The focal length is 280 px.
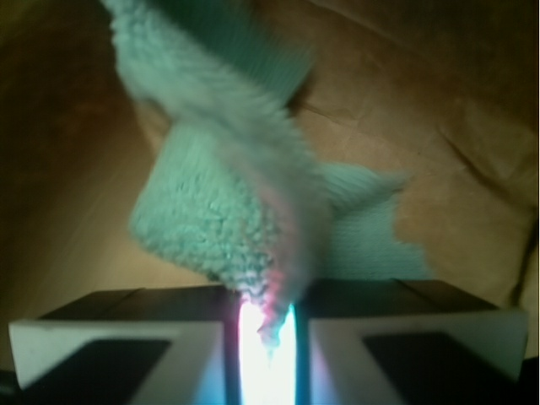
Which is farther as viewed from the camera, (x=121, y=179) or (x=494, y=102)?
(x=121, y=179)

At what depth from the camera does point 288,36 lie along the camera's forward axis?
9.6 centimetres

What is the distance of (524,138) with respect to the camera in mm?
83

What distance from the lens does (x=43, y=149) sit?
104 mm

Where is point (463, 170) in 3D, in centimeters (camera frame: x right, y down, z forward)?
(7.9, -1.4, 10.1)

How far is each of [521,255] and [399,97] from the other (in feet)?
0.240

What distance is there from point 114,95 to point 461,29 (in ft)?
0.423

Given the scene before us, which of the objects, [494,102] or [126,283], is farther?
[126,283]

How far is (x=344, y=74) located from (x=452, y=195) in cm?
6.1

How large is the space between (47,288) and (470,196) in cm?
17.1

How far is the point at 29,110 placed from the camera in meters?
0.095

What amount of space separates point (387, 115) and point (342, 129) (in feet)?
0.060

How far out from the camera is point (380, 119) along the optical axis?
0.109 meters

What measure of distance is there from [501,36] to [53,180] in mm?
162

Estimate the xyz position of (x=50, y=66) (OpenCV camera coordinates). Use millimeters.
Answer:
(-75, -51, 95)

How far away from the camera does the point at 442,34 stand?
7.8 cm

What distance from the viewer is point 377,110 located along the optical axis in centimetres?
10.8

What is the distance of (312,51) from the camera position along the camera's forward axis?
0.100 m

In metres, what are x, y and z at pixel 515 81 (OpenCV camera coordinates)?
(0.079, -0.038, 0.075)

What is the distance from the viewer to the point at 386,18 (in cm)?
8.3

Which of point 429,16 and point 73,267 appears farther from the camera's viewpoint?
point 73,267
